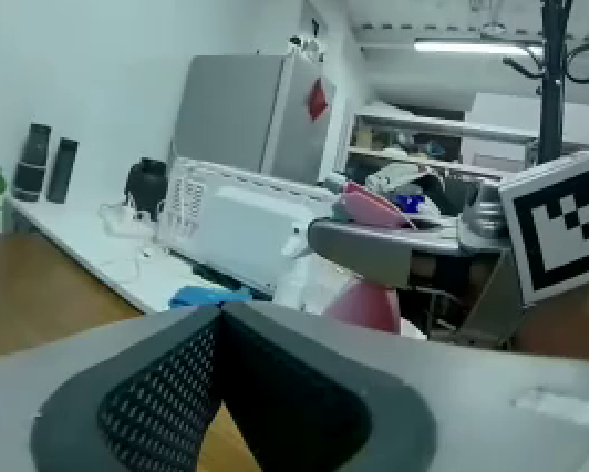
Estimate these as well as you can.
- Checking: how far is the spot at pixel x=23, y=324 from my camera right now? (Unit: centimetres) Number only.
= 39.9
- What distance is the bottle at pixel x=373, y=304 from the camera at? (Unit: centimetres) Number only.
= 25.4
- how far is it the bottle at pixel x=373, y=304 to the spot at pixel x=428, y=202
(Unit: centimetres) Number only.
= 44.8
